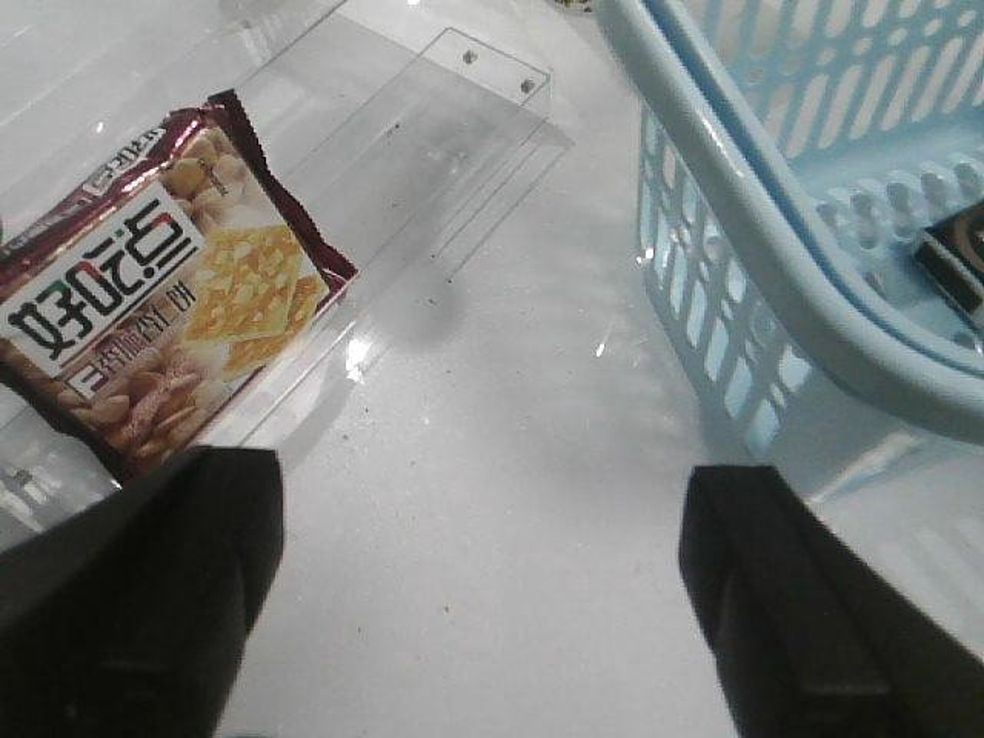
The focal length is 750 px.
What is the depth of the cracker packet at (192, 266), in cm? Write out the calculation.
Physical size ≈ 13.5 cm
Edge pixels: (28, 399), (285, 191)
Size in the image = √((285 − 28)² + (399 − 191)²) = 331 px
Distance = focal length × physical size / size in the image = 750 × 13.5 / 331 = 30.6 cm
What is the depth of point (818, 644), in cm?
7.3
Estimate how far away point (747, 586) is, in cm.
8.4
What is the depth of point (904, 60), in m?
0.379
